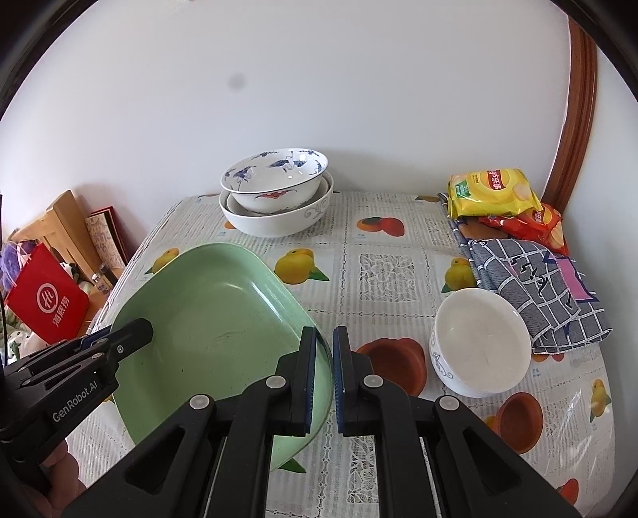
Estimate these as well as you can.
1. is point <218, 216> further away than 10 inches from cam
yes
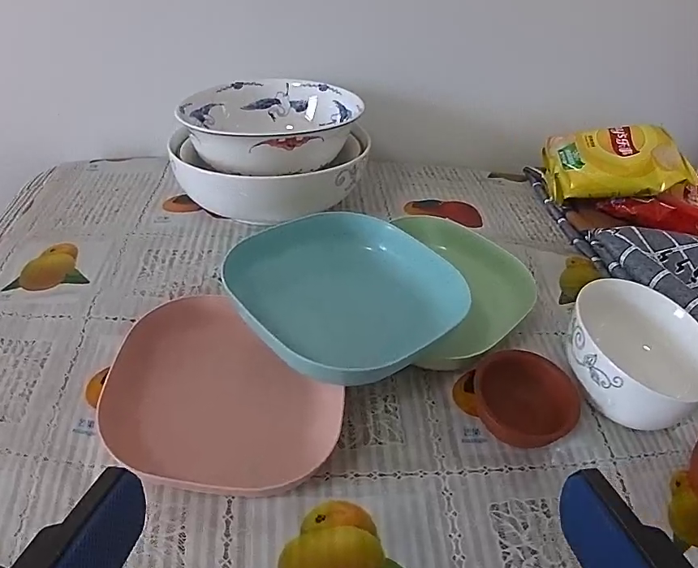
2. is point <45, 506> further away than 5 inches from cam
yes
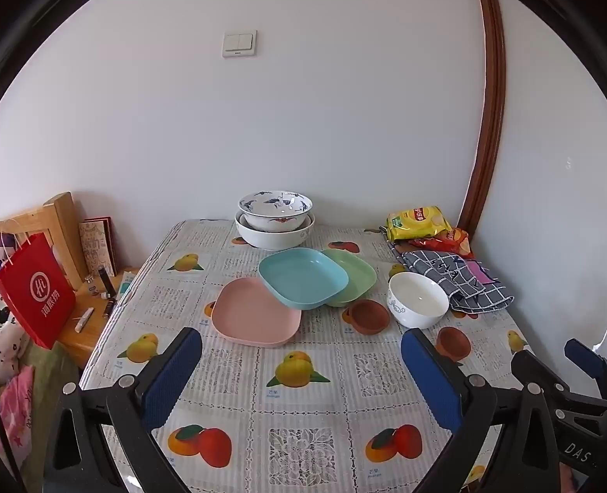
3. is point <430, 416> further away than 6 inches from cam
yes
